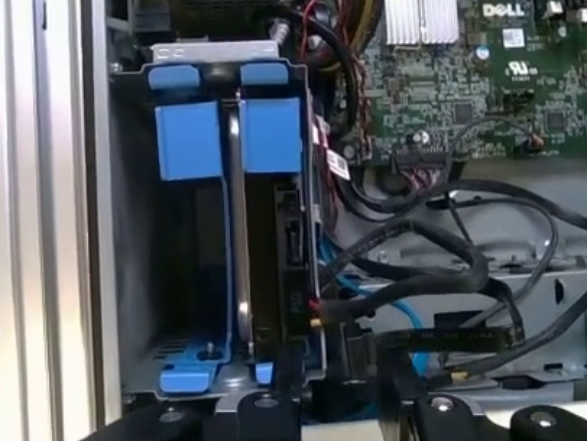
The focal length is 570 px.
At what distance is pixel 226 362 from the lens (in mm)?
219

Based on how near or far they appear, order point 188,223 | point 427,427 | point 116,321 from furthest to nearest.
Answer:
1. point 188,223
2. point 116,321
3. point 427,427

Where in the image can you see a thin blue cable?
(415, 326)

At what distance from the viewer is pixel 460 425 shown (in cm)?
9.4

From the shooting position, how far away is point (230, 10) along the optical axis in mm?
297

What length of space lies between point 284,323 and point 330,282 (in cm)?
3.0

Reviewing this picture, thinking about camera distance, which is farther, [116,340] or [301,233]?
[301,233]

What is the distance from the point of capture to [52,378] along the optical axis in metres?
0.351

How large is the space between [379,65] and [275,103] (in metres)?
0.160

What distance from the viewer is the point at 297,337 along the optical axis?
0.199m

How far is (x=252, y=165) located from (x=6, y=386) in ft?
0.823

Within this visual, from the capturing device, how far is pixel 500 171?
0.352 metres

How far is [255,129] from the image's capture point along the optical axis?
198 mm

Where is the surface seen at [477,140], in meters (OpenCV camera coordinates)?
(0.112, -0.049, 0.341)

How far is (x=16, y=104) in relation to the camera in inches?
13.80

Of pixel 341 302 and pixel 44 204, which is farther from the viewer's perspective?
pixel 44 204

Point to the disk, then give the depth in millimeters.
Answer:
(266, 230), 203 millimeters

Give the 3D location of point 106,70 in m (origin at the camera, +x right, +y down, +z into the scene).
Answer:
(-0.062, -0.050, 0.185)

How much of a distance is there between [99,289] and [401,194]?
0.211 metres
